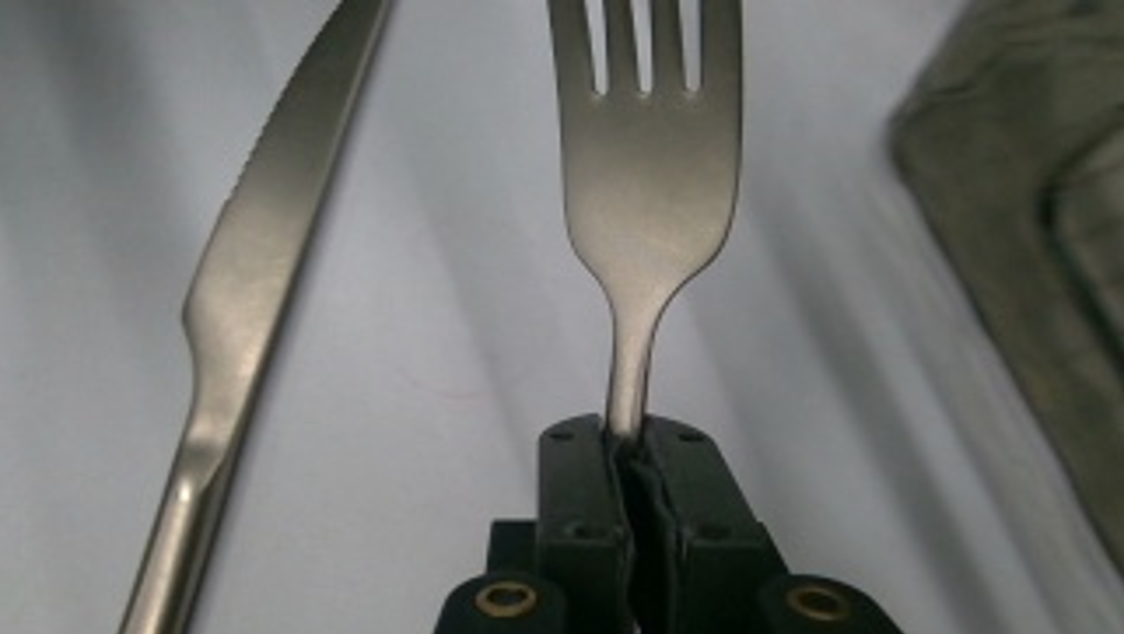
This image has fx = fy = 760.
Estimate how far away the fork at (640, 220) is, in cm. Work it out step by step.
True size ≈ 2.0 cm
Edge pixels: (569, 220), (730, 220)
Size in pixels = 730 - 569 = 161 px
Depth = focal length × true size / size in pixels = 760 × 2.0 / 161 = 9.4 cm
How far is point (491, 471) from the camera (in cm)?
15.1
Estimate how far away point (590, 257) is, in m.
0.095
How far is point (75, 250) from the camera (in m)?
0.165
